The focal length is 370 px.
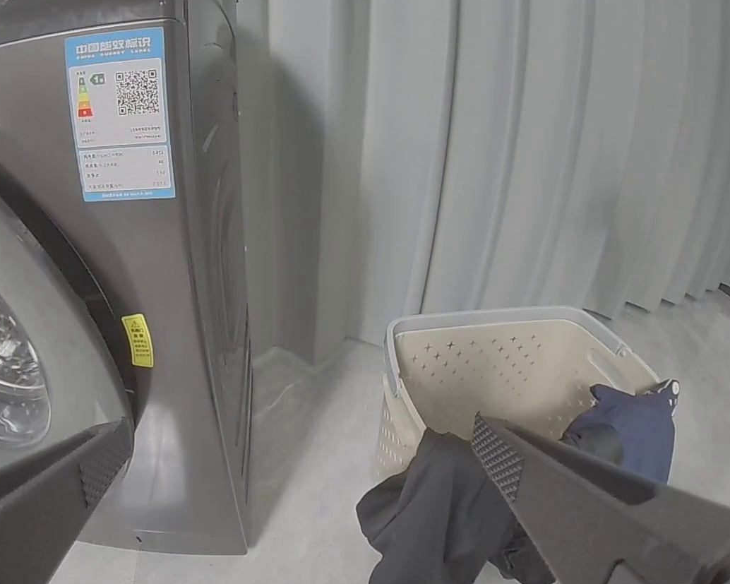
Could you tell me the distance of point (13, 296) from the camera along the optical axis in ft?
0.61

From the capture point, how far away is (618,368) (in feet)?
1.76

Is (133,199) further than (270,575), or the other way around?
(270,575)

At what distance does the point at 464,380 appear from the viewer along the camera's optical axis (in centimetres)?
65.1

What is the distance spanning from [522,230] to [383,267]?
1.279ft

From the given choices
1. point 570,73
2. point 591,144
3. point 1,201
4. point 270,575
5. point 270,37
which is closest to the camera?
point 1,201

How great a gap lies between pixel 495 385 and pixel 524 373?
2.29 inches

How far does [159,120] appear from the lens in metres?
0.18

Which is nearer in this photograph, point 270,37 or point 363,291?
point 270,37

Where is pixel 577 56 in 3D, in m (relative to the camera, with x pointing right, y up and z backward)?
(0.520, 0.519, -0.710)

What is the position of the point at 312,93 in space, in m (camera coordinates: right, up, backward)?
(-0.089, 0.369, -0.621)

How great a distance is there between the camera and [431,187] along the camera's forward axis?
767mm

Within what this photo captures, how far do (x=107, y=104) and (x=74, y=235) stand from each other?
9.8cm

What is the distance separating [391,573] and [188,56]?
1.667ft

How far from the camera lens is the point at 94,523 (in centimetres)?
40.8

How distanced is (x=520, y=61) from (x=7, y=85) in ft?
2.85

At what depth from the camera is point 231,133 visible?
16.66 inches

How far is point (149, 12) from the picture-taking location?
149 mm

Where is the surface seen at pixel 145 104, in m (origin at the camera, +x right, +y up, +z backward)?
(-0.129, 0.111, -0.176)

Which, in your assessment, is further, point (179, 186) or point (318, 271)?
point (318, 271)

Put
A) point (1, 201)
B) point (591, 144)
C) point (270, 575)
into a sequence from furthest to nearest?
1. point (591, 144)
2. point (270, 575)
3. point (1, 201)

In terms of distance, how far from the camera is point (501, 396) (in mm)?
696

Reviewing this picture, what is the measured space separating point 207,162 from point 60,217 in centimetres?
12.2
